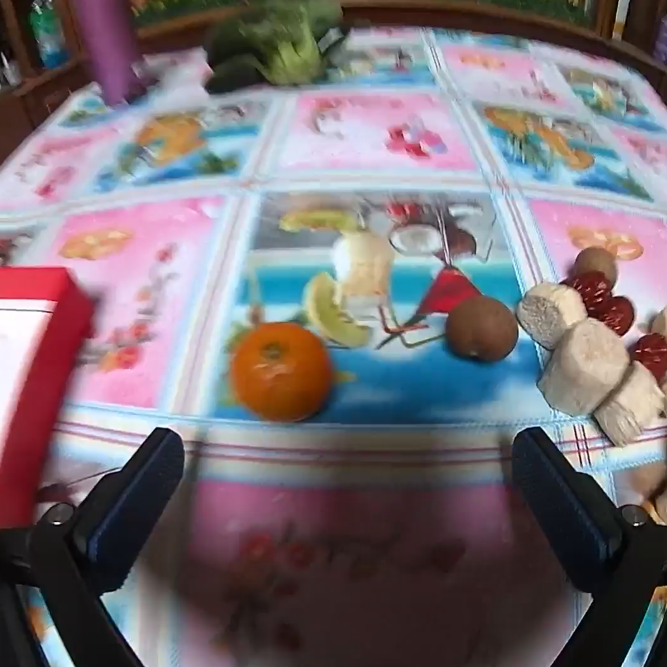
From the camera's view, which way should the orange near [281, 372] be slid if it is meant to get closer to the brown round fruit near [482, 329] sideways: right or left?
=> right
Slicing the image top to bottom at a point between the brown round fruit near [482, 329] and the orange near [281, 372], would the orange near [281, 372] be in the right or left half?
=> left
